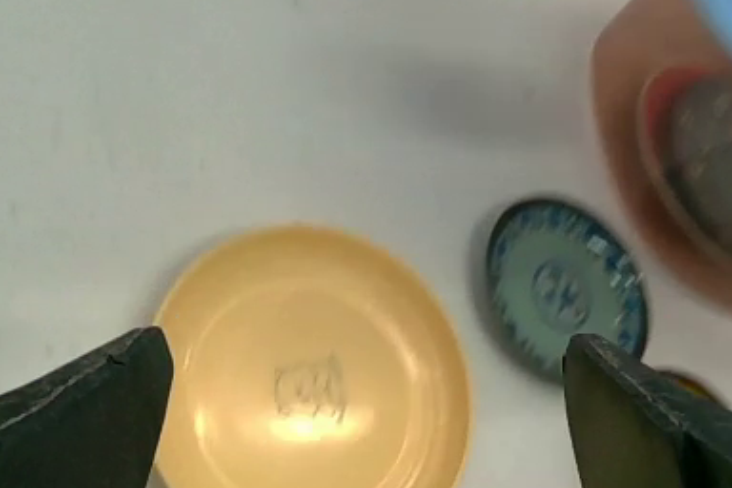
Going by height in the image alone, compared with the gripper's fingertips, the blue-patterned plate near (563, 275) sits higher.
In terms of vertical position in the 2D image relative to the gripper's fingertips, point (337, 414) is further down.
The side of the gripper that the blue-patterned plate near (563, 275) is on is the right.
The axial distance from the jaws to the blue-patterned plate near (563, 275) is 271 millimetres.
